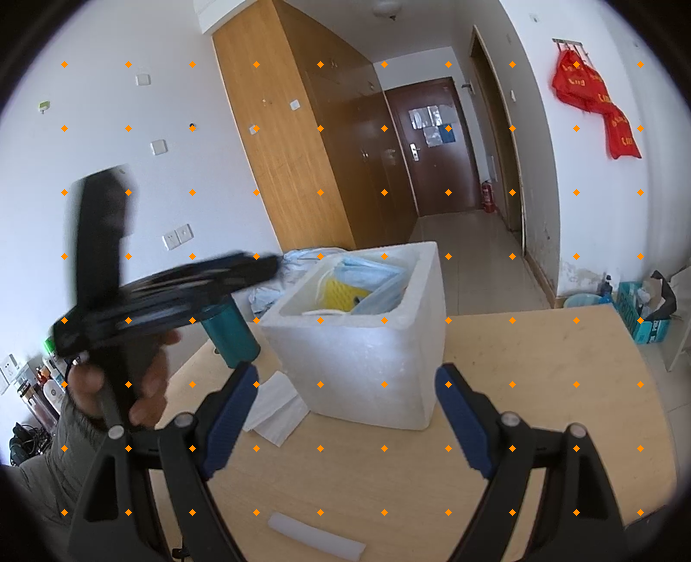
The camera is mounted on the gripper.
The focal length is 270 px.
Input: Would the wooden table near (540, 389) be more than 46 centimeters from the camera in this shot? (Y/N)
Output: N
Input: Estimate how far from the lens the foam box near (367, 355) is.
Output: approximately 23.2 centimeters
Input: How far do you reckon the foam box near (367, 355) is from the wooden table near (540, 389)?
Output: approximately 23.7 centimeters
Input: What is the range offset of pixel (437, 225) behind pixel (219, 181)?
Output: approximately 190.4 centimeters
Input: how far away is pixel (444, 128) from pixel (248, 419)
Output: approximately 397.4 centimeters
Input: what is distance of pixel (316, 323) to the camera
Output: approximately 24.4 centimeters
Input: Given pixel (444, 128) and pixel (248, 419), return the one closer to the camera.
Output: pixel (248, 419)
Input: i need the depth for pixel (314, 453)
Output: approximately 28.9 centimeters
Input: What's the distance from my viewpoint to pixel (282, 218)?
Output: approximately 178.0 centimeters
